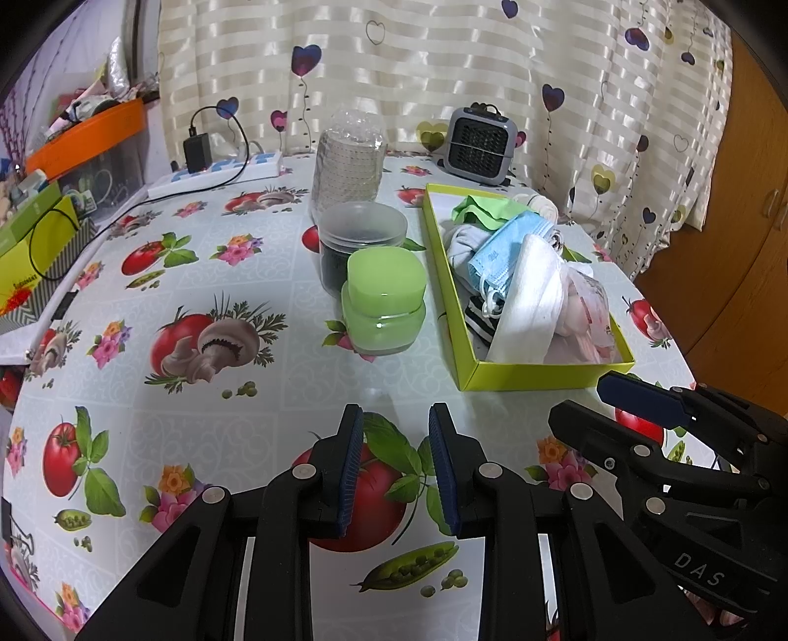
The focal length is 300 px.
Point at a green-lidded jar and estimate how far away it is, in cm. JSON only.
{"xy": [384, 310], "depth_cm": 17.7}
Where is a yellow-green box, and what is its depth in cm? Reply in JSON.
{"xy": [477, 374], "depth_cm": 18.6}
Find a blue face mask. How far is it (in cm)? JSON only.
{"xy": [491, 267], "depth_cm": 20.7}
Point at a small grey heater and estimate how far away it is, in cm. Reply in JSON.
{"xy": [482, 136], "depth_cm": 42.0}
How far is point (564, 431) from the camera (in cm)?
11.2
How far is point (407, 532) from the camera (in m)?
0.139
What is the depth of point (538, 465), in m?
0.170
